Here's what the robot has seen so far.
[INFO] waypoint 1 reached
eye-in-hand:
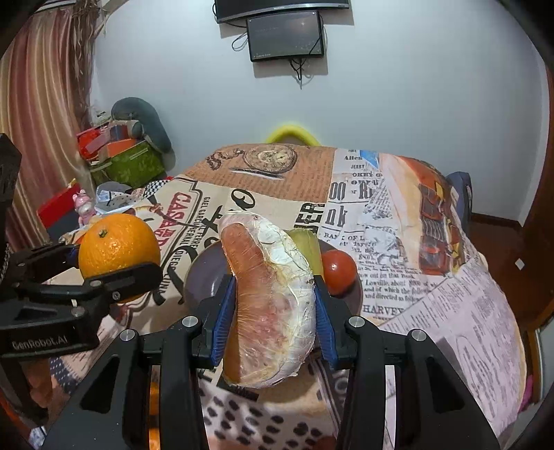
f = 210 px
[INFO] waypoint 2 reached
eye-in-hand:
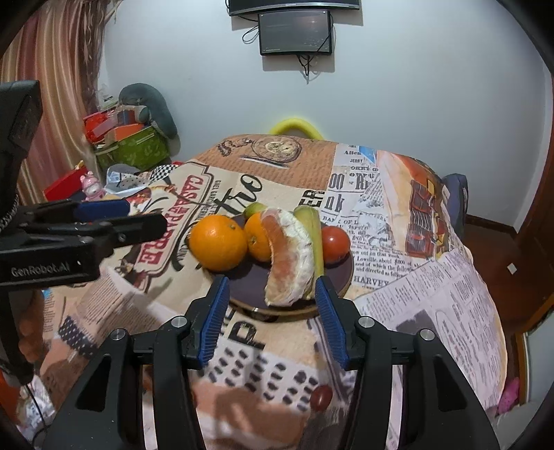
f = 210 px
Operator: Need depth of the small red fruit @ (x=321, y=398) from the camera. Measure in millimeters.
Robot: 143 mm.
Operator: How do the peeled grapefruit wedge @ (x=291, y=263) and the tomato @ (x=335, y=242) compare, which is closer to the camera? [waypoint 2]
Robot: The peeled grapefruit wedge.
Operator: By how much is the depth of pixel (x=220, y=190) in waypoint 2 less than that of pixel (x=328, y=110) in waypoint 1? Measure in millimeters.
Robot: 597 mm.
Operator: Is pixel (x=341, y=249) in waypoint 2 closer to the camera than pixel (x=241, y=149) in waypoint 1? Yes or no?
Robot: Yes.
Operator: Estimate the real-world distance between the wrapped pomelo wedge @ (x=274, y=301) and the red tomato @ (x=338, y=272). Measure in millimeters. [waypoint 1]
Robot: 116 mm.
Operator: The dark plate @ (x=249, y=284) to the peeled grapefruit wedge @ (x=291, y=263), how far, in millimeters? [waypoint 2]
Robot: 72 mm.
